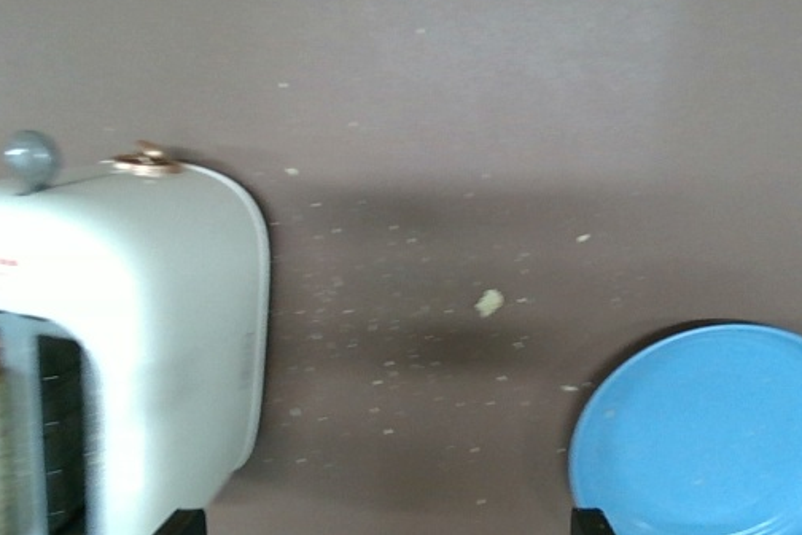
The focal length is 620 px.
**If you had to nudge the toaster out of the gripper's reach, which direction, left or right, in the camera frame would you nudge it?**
Left.

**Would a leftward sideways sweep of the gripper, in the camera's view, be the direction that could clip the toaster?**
Yes.

